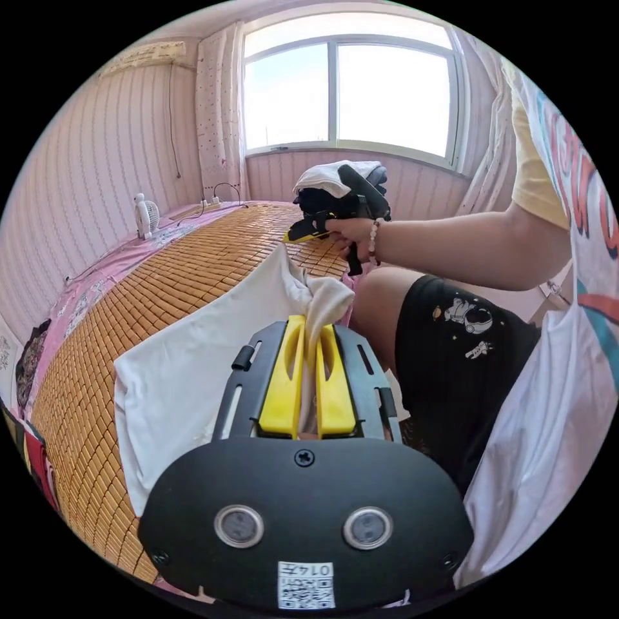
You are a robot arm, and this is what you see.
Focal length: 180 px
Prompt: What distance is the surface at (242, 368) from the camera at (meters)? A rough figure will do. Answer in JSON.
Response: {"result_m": 0.08}

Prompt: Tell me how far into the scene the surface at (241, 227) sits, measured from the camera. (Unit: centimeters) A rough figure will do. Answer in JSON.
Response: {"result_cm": 73}

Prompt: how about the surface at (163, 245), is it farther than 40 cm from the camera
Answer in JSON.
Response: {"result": true}

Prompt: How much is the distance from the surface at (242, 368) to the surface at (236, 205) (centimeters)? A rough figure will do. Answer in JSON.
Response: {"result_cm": 135}

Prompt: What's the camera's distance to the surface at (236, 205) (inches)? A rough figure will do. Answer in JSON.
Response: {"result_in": 42}

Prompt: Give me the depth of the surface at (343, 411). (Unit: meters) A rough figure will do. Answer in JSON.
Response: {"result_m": 0.06}

